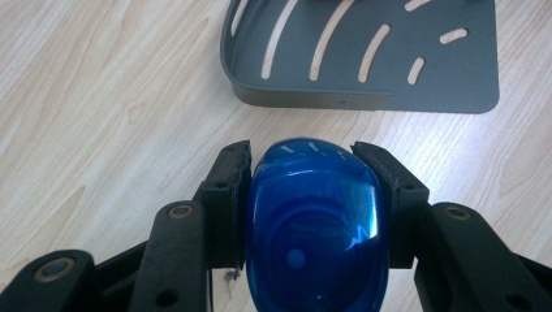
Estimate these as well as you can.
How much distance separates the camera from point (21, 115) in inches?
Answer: About 9.4in
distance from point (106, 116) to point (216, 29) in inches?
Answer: About 4.7in
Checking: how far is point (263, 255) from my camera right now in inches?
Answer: About 3.1in
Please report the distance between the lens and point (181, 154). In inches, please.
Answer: About 9.2in
